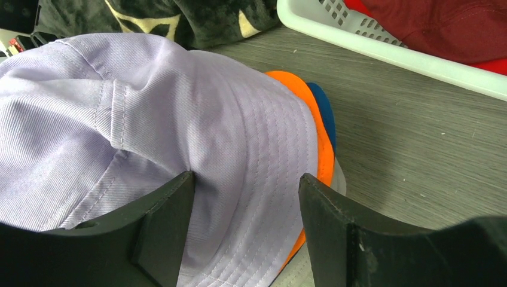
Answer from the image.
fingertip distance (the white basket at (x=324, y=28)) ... 165 mm.
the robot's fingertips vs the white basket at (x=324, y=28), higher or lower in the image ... Lower.
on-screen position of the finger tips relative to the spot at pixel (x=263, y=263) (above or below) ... Above.
